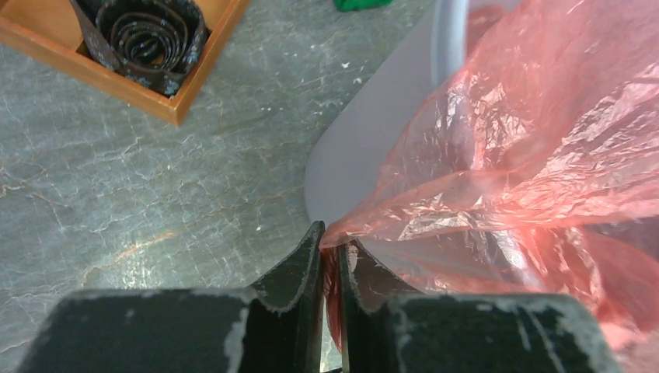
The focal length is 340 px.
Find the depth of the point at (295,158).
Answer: 37.7 centimetres
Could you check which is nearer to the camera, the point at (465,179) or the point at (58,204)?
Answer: the point at (465,179)
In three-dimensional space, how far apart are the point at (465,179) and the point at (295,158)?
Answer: 26.6 centimetres
